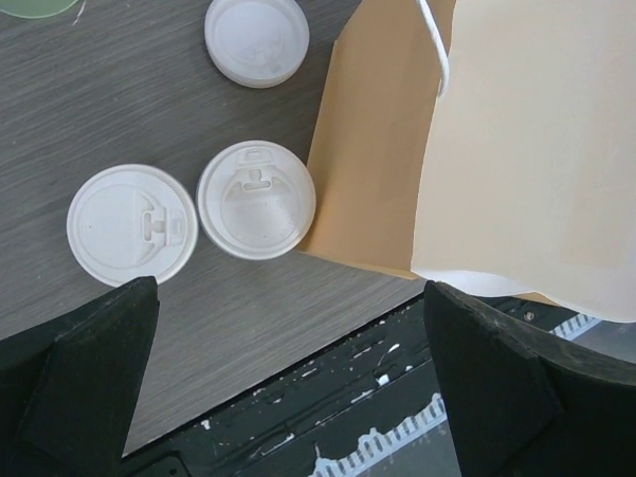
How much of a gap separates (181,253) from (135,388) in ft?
0.650

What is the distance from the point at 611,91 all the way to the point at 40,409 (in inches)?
10.10

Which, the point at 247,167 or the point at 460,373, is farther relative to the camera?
the point at 247,167

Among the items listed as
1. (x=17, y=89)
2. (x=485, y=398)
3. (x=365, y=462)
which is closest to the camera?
(x=485, y=398)

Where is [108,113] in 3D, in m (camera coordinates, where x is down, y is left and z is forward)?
(-0.112, 0.187, 0.398)

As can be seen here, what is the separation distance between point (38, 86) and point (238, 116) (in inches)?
6.88

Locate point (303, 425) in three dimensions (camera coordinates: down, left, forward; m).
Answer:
(0.183, 0.015, 0.446)

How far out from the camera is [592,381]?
2.73 inches

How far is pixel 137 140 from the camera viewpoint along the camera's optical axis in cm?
40.5

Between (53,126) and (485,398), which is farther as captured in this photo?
(53,126)

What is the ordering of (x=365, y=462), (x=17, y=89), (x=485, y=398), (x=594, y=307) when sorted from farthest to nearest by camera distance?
1. (x=365, y=462)
2. (x=17, y=89)
3. (x=594, y=307)
4. (x=485, y=398)

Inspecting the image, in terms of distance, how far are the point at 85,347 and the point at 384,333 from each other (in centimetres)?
39.6

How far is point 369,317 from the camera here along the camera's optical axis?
46.4 cm

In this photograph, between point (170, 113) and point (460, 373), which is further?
point (170, 113)

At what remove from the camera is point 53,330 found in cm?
9.7

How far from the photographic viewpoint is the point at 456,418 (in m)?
0.122

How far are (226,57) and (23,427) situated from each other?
369 mm

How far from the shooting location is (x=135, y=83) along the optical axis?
0.404m

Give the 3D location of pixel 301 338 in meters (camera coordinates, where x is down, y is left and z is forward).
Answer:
(0.098, 0.017, 0.446)

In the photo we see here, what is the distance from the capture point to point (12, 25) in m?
0.377

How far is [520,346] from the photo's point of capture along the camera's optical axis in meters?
0.092

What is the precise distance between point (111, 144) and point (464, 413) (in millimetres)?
381

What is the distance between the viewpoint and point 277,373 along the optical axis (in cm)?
44.4
